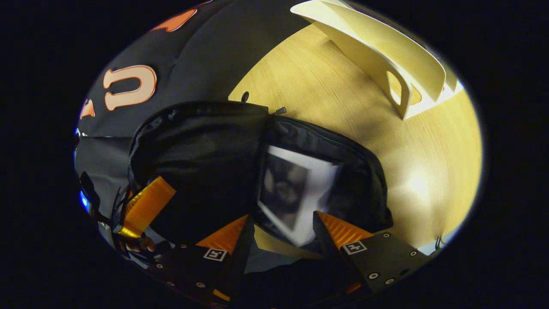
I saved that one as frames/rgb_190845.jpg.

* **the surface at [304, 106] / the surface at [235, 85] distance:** 43 centimeters
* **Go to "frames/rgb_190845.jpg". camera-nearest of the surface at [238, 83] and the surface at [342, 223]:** The surface at [342, 223]
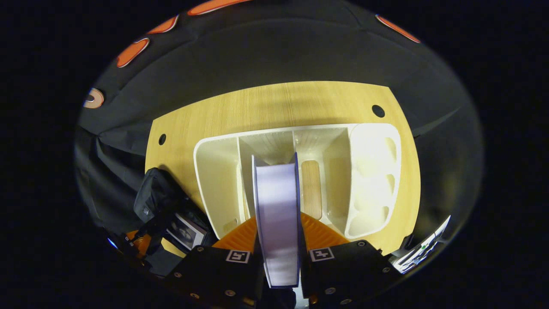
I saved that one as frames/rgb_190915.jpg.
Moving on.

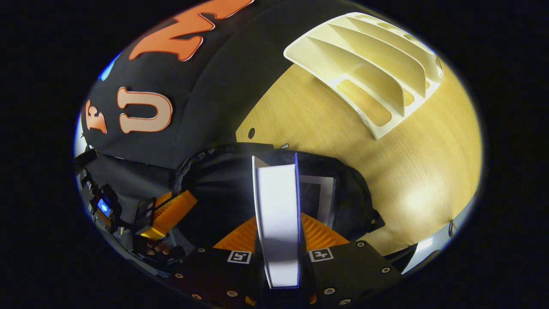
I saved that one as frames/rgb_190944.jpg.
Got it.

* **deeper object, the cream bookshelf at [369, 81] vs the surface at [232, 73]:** The surface at [232, 73]
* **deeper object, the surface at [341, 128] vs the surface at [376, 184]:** The surface at [341, 128]
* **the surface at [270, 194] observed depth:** 10 centimeters
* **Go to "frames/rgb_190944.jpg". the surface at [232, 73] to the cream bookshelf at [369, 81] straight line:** 45 centimeters
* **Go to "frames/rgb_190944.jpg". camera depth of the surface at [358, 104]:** 26 centimeters
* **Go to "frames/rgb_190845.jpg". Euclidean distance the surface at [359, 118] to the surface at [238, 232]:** 26 centimeters
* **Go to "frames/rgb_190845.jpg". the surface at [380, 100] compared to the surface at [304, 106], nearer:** The surface at [380, 100]
